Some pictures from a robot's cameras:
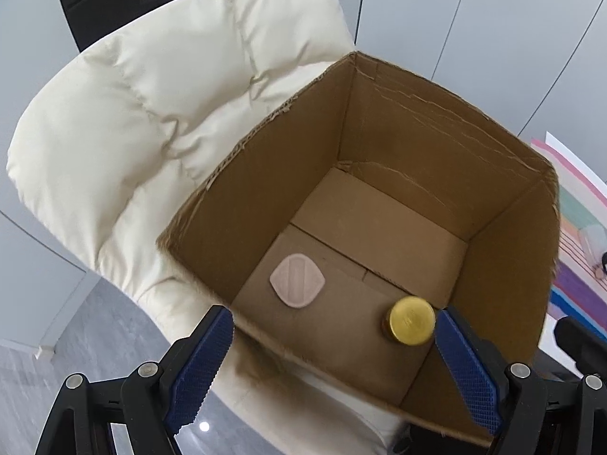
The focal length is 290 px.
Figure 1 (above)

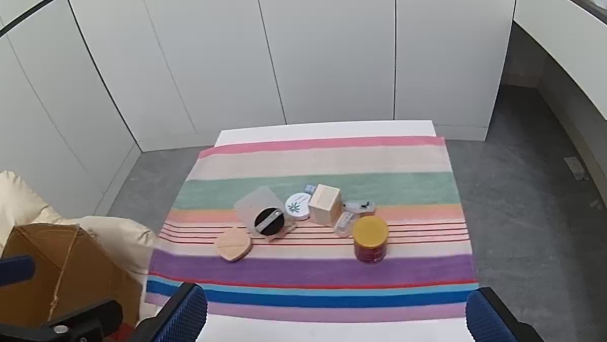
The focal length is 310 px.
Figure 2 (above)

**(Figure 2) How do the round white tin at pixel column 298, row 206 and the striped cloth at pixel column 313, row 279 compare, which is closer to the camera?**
The striped cloth.

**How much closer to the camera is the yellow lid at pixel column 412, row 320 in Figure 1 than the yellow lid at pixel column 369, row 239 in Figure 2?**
157 millimeters.

